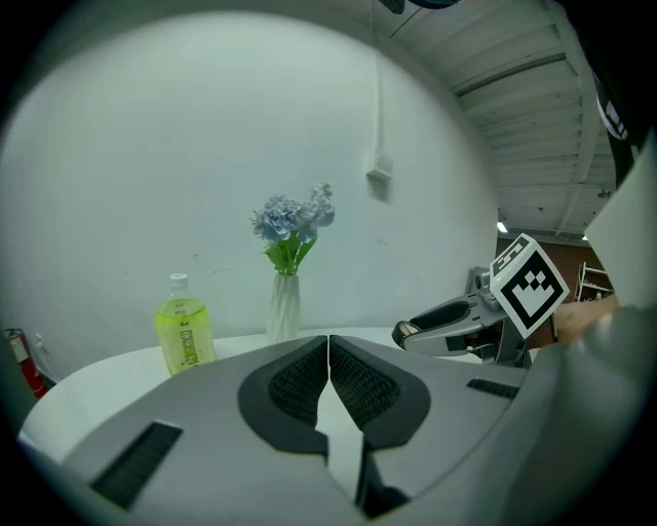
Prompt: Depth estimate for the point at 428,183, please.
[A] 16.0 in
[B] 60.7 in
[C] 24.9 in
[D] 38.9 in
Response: C

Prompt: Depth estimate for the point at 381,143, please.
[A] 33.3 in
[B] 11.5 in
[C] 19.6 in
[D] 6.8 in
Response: C

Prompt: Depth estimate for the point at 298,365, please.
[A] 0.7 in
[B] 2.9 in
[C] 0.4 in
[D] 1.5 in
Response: B

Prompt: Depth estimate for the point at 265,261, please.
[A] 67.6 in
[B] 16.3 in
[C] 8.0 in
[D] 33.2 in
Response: B

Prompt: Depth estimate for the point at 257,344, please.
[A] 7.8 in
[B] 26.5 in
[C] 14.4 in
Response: C

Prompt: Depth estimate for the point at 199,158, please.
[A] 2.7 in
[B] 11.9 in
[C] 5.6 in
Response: B

